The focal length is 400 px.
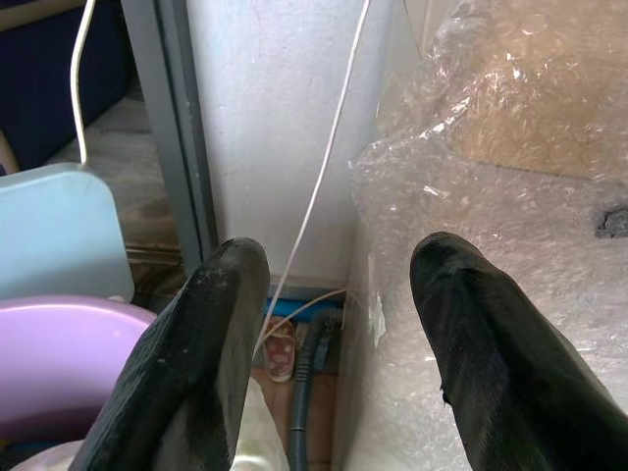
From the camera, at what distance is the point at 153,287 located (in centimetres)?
97.4

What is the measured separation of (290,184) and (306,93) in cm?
19.7

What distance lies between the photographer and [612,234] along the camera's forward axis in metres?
0.164

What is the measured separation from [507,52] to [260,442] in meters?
0.252

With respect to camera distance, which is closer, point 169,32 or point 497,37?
point 497,37

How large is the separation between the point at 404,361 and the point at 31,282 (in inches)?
14.03

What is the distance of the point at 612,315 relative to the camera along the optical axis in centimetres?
18.1

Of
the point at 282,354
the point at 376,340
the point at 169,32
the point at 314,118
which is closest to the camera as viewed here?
the point at 376,340

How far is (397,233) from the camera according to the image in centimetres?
21.1

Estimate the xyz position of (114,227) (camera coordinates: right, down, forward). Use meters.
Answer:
(-0.212, -0.007, 0.411)

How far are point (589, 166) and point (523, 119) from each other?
32 millimetres

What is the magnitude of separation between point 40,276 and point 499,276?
17.09 inches

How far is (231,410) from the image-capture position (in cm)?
6.9

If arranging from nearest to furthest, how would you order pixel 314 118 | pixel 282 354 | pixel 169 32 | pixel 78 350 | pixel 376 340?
pixel 376 340, pixel 78 350, pixel 169 32, pixel 314 118, pixel 282 354

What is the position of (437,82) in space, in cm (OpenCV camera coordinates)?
(5.1, -6.5, 17.2)

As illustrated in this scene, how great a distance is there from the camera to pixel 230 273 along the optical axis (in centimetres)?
7.8

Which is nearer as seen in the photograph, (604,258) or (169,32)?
(604,258)

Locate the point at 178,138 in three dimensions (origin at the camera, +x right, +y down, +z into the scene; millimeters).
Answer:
(-258, -174, 728)

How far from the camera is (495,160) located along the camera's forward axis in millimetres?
165

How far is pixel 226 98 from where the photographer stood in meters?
0.726

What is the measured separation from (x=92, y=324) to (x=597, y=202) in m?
0.343

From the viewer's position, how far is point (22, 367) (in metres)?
0.338

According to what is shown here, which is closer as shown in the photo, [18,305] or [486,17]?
[486,17]
